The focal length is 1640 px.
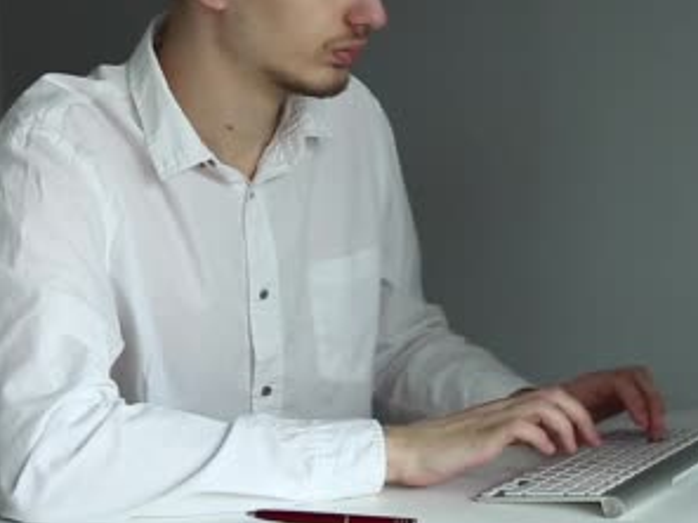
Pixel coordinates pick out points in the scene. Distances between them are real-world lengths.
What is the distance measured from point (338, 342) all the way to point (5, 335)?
0.57 metres

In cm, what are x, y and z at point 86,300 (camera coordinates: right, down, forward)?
(-22, 3, 137)

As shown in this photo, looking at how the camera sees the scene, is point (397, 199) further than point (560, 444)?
Yes

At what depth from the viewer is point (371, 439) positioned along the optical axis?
1270 mm

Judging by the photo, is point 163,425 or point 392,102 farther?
point 392,102

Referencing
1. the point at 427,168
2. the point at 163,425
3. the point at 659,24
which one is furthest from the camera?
the point at 427,168

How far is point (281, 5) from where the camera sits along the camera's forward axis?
1.62 meters

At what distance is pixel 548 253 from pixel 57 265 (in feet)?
4.18

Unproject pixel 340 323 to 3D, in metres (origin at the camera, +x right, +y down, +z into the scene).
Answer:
(-0.01, 0.07, 1.82)

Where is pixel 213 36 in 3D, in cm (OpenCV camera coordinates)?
(-14, -23, 168)

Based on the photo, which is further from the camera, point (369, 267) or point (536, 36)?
point (536, 36)

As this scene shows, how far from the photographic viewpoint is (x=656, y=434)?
4.66ft

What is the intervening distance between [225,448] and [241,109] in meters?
0.56

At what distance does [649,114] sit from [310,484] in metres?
1.26

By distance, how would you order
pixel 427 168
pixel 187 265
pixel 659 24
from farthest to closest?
pixel 427 168 → pixel 659 24 → pixel 187 265

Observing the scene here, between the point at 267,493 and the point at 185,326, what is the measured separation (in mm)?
479

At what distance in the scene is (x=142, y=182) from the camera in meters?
1.64

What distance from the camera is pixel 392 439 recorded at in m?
1.28

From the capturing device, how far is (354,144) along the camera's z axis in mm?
1872

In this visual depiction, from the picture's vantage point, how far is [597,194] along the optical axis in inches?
95.8

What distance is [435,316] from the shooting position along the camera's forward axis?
1.90 meters

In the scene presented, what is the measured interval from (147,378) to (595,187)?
3.26 ft

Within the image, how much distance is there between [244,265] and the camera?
1707mm
